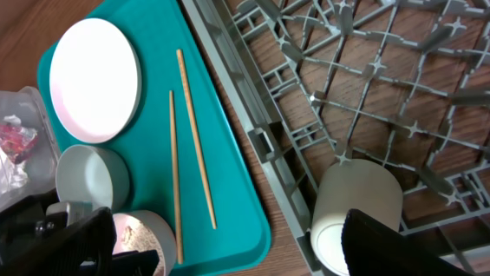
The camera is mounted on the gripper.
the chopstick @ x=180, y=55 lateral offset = Left: 0.064 m.
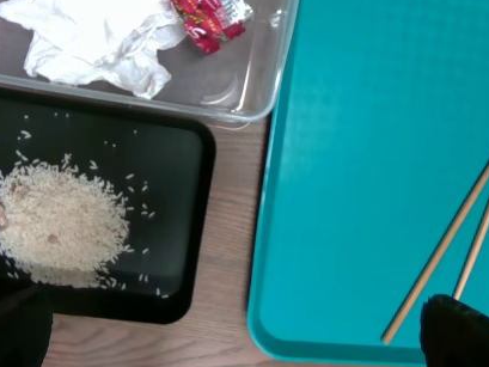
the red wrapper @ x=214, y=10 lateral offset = Left: 0.021 m.
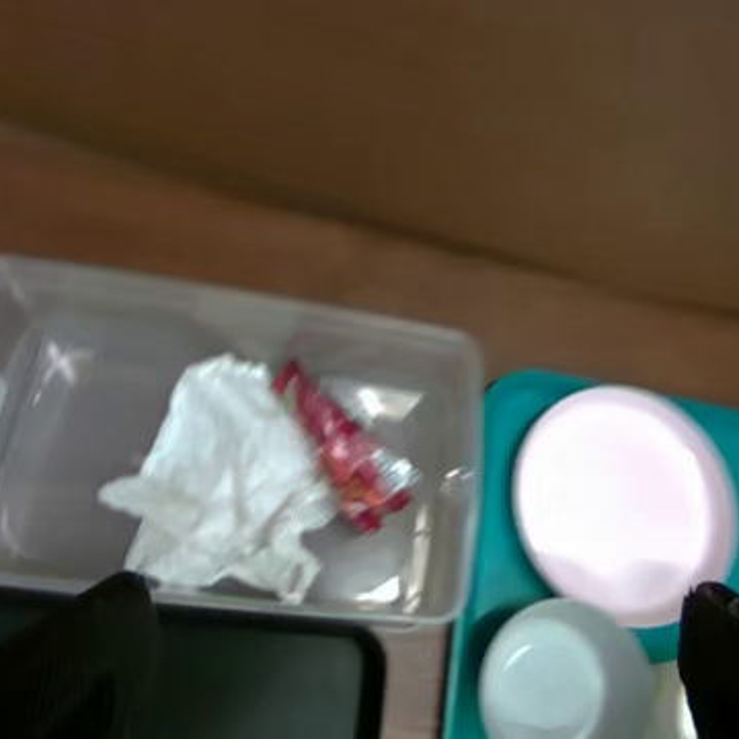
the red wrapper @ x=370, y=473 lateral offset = Left: 0.037 m.
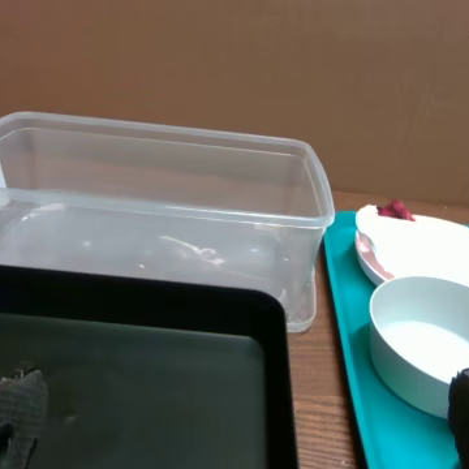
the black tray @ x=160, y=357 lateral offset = Left: 0.066 m.
